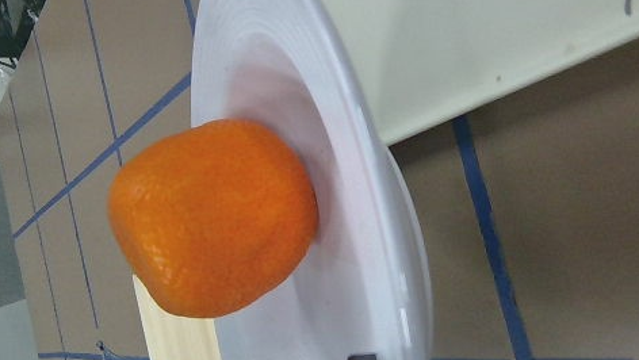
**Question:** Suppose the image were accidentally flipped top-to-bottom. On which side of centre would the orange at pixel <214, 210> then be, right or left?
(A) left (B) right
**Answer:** (A)

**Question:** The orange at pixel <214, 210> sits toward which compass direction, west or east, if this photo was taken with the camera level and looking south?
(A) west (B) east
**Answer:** (B)

